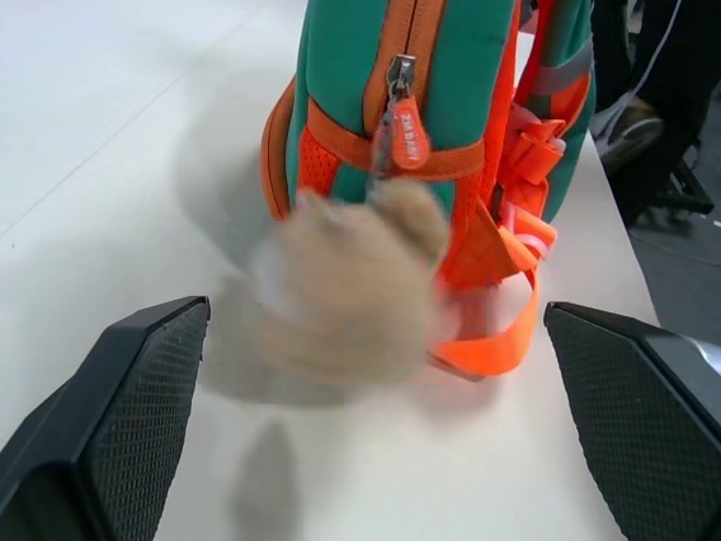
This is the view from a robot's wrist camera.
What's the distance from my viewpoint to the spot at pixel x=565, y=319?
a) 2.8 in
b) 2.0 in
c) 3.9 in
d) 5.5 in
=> c
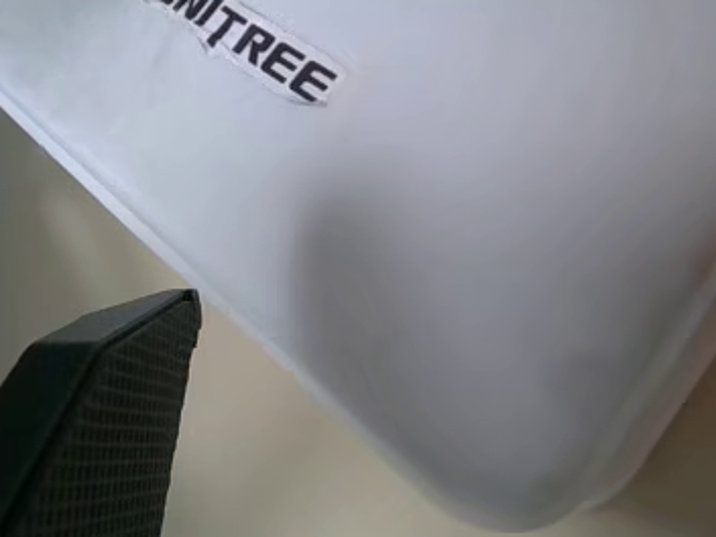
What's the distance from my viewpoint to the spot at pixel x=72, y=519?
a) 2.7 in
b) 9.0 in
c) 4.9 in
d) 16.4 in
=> a
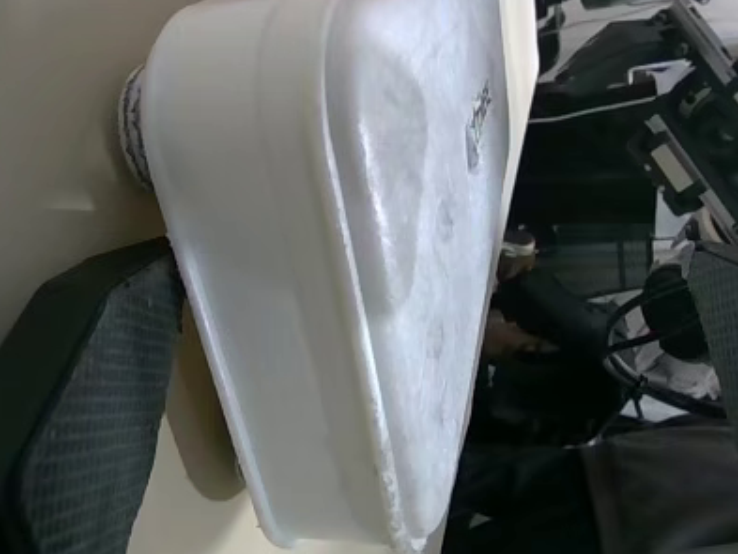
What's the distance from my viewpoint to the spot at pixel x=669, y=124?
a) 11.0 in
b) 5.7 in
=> a
